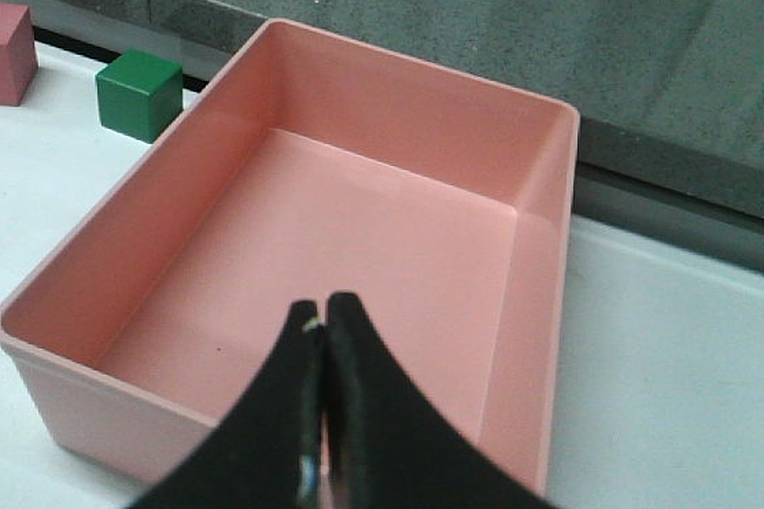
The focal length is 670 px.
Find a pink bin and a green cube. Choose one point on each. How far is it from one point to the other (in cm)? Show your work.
Pink bin: pixel (335, 162), depth ~ 54.5 cm
Green cube: pixel (140, 84), depth ~ 51.5 cm
Difference across the image ~ 16.0 cm
Depth difference = 54.5 - 51.5 = 3.0 cm
Total distance = sqrt(difference across the image**2 + depth difference**2) = sqrt(16.0**2 + 3.0**2) = 16.3 cm
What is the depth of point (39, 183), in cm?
49.1
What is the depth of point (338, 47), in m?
0.502
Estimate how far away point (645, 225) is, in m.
0.534
